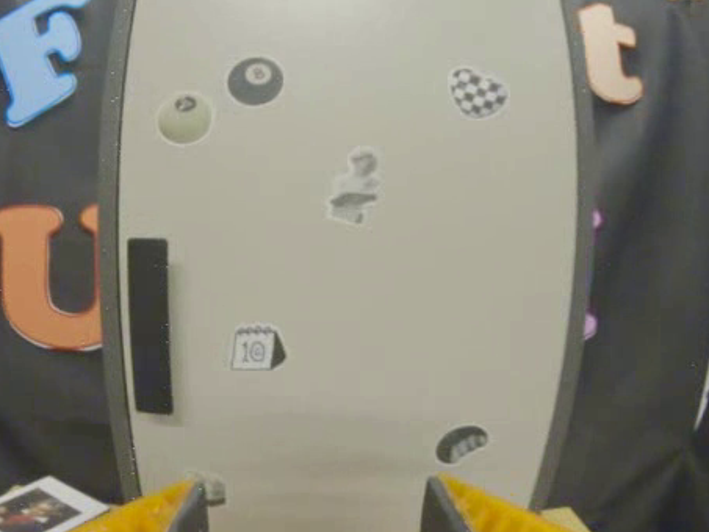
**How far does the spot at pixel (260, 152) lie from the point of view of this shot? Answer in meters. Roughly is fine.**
That's 0.36m.

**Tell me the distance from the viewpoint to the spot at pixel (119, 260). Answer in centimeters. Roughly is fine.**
I'd say 36cm.

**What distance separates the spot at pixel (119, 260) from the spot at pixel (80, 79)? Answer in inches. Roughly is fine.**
Around 30in, point to point.

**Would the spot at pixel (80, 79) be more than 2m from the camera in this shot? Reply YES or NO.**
NO

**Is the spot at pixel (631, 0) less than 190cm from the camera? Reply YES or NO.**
YES

